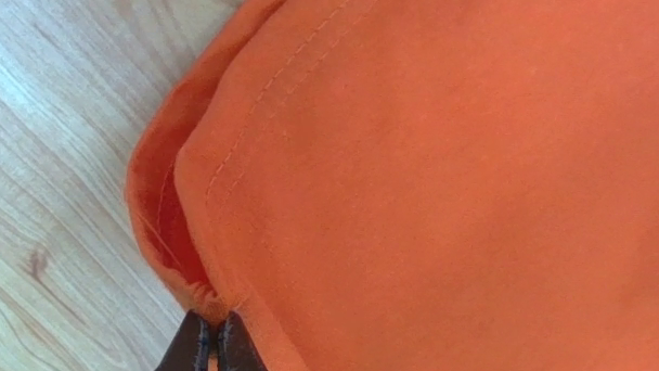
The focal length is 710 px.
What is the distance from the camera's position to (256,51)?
0.585 feet

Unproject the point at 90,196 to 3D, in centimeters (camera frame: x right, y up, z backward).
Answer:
(-6.4, -0.3, -18.2)

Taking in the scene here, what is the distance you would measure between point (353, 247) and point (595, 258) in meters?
0.07

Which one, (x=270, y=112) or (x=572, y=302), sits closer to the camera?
(x=270, y=112)

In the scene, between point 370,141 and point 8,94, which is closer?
point 8,94

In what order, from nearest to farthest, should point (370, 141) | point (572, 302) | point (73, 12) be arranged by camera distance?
1. point (73, 12)
2. point (370, 141)
3. point (572, 302)

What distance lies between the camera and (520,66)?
0.652 feet

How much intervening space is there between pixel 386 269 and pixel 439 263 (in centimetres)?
1.6

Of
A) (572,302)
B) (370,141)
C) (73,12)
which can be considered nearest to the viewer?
(73,12)

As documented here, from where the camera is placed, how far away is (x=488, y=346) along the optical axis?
0.714 feet

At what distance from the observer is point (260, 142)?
0.610ft

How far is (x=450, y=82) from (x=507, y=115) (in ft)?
0.06

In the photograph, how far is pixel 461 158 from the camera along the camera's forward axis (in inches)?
7.92

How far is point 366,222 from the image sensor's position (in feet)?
0.65

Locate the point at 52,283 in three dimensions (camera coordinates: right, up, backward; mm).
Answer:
(-77, -27, -185)

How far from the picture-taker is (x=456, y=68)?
19.4 cm

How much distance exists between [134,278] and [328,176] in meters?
0.06

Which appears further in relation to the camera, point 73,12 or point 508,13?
point 508,13

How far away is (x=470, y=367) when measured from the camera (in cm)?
21.8

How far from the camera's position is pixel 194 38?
0.586ft

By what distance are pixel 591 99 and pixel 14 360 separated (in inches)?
6.95

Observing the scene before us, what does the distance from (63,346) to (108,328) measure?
0.047ft

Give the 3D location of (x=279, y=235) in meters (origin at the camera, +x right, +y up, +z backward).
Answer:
(-0.014, -0.014, -0.193)
